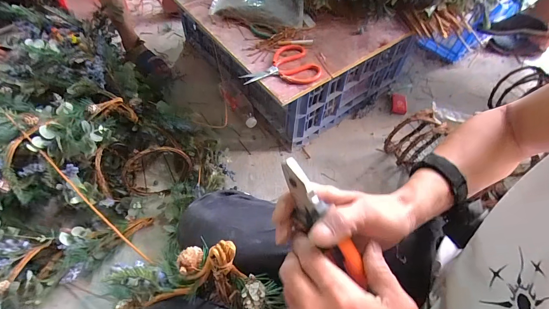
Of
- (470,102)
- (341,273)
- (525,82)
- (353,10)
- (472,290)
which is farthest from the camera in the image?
(470,102)

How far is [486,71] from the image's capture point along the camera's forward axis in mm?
1367

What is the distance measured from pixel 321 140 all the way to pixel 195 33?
2.402 feet

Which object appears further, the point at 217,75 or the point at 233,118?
the point at 217,75

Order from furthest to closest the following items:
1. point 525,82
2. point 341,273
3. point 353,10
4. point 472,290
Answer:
point 525,82, point 353,10, point 472,290, point 341,273

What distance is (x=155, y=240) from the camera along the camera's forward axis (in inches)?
34.95

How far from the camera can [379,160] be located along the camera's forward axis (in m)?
1.08

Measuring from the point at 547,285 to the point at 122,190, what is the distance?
3.340ft

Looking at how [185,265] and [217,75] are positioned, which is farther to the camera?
[217,75]

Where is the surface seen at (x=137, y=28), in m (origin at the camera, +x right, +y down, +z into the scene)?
(-0.650, -0.597, 1.362)

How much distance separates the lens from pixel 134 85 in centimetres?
97.8

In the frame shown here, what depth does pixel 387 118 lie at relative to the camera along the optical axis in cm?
119.6

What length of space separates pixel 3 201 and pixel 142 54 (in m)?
0.75

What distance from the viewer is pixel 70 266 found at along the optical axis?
0.76 metres

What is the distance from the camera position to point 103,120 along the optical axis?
0.83 metres

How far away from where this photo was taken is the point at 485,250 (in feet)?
0.99

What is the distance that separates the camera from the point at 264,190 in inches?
39.38

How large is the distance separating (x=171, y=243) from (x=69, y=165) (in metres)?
0.34

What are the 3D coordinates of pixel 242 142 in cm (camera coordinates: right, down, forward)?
(-12.7, -4.7, 113.7)

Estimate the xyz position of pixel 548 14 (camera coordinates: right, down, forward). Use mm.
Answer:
(1122, -572, 1178)

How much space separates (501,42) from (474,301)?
1536 mm

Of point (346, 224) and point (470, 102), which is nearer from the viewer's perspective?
point (346, 224)

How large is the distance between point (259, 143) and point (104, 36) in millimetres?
787
